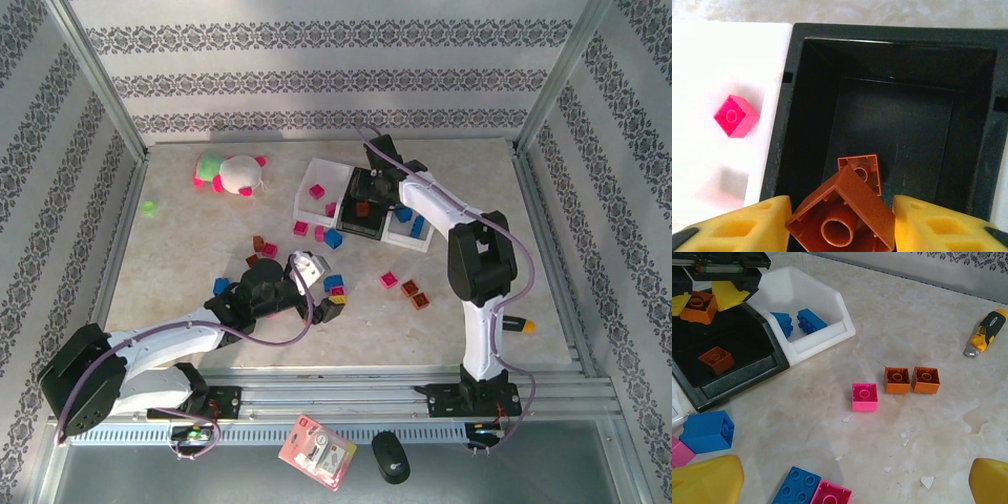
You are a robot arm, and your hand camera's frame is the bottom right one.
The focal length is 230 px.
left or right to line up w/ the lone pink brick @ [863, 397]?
To line up with the lone pink brick @ [863, 397], the gripper must shift right.
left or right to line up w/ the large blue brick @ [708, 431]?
To line up with the large blue brick @ [708, 431], the gripper must shift left.
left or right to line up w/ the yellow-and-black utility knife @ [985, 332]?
To line up with the yellow-and-black utility knife @ [985, 332], the gripper must shift right.
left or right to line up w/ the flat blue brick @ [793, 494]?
To line up with the flat blue brick @ [793, 494], the gripper must shift left.
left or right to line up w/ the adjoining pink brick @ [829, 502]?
To line up with the adjoining pink brick @ [829, 502], the gripper must shift left.
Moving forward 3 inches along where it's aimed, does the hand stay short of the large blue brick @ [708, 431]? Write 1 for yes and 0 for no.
1
